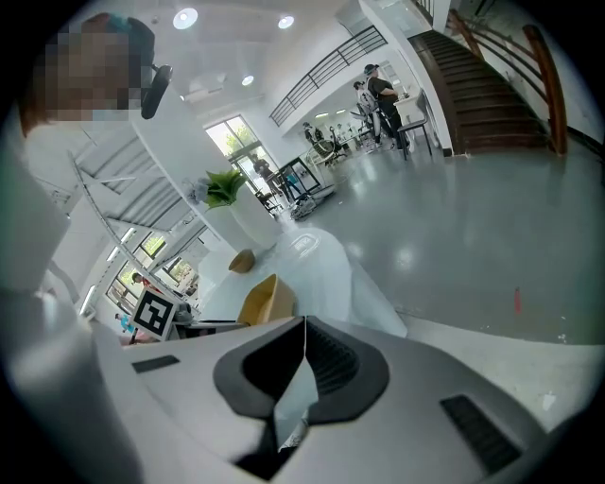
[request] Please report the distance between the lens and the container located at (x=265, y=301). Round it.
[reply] roughly 29cm
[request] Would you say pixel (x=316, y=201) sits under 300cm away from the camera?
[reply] yep
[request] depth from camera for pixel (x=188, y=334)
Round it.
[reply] roughly 17cm
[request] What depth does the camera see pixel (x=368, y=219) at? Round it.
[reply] roughly 115cm
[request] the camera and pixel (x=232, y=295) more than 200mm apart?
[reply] yep
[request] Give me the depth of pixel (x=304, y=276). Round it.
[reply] roughly 31cm
